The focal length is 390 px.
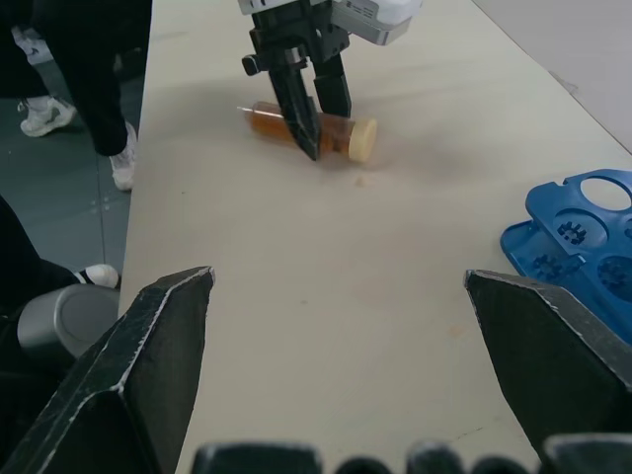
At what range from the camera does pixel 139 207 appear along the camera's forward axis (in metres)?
0.295

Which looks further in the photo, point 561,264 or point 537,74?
point 537,74

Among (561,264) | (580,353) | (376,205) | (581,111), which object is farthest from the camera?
(581,111)

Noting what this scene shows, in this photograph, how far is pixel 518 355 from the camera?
79 millimetres

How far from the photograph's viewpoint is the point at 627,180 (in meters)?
0.224

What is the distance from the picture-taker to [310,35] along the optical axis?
9.82 inches

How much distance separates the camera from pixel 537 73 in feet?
1.242

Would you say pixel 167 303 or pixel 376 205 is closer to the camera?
pixel 167 303

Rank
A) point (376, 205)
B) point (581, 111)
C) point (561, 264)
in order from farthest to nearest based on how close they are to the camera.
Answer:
1. point (581, 111)
2. point (376, 205)
3. point (561, 264)

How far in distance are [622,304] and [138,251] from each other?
0.289 m

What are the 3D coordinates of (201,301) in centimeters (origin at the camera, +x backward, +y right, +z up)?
(-9.0, -2.5, -1.5)

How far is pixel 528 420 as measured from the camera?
0.250 ft

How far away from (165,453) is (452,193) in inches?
10.37

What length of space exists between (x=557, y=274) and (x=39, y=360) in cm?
41.3

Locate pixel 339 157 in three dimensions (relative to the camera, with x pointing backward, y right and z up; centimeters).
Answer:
(-30.9, 2.3, 6.3)

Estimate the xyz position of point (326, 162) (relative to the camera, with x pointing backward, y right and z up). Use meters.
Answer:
(-0.306, 0.012, 0.059)

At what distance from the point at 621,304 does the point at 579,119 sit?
217 millimetres

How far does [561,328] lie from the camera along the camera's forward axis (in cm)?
6.7

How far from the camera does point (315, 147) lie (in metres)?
0.296

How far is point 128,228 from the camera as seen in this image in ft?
0.948

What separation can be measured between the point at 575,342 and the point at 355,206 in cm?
21.8

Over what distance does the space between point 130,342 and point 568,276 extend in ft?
0.729

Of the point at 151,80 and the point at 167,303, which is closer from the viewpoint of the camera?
the point at 167,303
